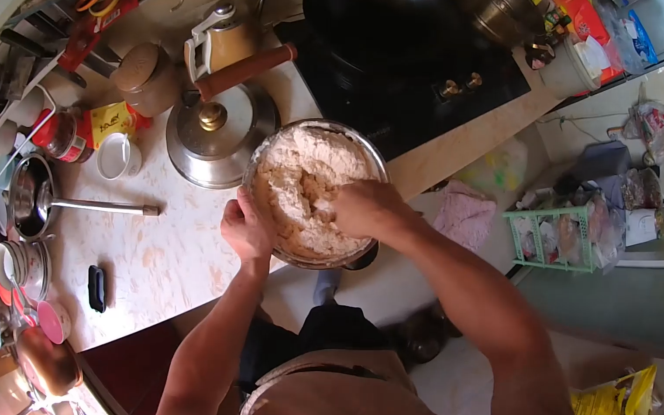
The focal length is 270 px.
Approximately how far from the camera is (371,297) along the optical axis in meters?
1.196

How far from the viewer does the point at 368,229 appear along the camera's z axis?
312 mm

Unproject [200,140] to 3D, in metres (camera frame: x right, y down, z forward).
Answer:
(-0.281, -0.142, 0.511)

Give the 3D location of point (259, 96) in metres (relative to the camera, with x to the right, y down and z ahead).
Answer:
(-0.150, -0.230, 0.511)

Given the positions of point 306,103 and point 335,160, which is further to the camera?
point 306,103

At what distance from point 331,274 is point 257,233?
2.848 ft

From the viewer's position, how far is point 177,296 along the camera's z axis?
0.468 metres

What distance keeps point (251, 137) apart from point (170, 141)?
17.1 centimetres

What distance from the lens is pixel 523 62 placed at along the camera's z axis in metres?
0.555

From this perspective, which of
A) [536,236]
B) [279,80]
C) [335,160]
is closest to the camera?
[335,160]

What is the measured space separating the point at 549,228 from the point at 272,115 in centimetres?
115.6

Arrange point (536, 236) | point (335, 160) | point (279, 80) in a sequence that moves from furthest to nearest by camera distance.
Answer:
1. point (536, 236)
2. point (279, 80)
3. point (335, 160)

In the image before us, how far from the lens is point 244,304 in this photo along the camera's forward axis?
33.4 cm

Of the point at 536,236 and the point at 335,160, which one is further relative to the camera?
the point at 536,236

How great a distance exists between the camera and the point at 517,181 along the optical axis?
0.956 meters

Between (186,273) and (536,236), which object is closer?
(186,273)

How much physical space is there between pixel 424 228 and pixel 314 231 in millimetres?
204

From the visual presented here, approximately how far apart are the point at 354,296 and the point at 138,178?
3.369ft

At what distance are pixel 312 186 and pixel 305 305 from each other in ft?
2.992

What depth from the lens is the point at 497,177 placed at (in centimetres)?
98.2

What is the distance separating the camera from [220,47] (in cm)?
42.4

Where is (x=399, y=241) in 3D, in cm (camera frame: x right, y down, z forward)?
(7.3, 3.7, 28.3)

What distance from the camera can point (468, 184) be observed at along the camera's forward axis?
1259 mm
